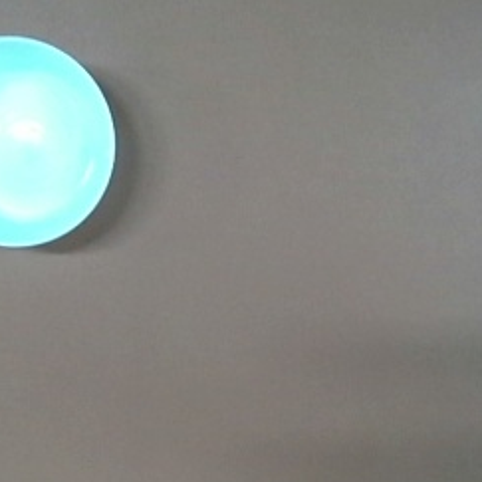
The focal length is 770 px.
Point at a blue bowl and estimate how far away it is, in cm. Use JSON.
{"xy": [12, 141], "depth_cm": 48.5}
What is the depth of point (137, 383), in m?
0.514
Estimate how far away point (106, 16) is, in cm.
47.6
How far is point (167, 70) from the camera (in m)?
0.481
